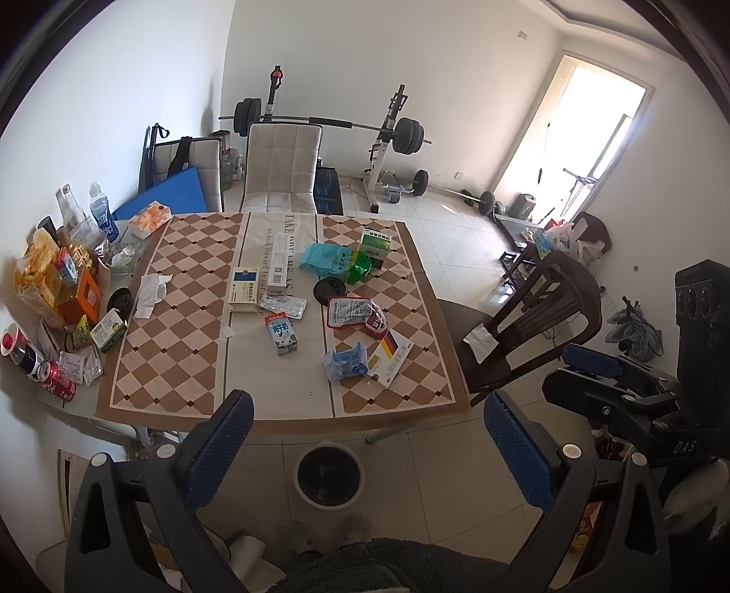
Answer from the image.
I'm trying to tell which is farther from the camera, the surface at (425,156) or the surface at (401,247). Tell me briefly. The surface at (425,156), by depth.
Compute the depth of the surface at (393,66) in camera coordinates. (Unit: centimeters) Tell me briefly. Close to 148.2 cm.
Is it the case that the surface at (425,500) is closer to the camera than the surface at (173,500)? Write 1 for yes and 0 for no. 0
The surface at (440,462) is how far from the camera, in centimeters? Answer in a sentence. Its depth is about 109.3 cm.
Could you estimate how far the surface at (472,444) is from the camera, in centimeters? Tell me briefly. Looks like 117.5 cm.
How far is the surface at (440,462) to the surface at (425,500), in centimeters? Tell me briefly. ~19.0 cm
